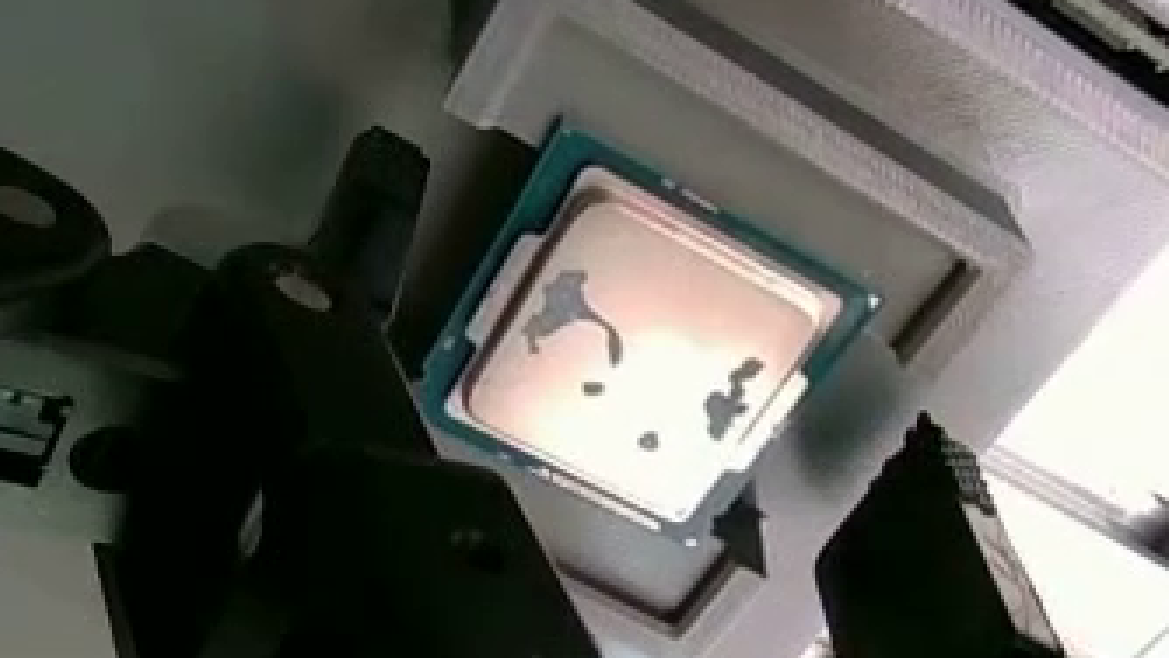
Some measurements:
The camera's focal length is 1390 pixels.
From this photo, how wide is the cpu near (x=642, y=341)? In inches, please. 1.4
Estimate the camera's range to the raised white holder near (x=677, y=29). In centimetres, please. 12.9
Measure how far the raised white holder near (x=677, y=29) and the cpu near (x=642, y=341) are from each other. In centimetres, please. 3.1
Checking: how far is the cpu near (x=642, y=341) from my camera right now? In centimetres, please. 14.2
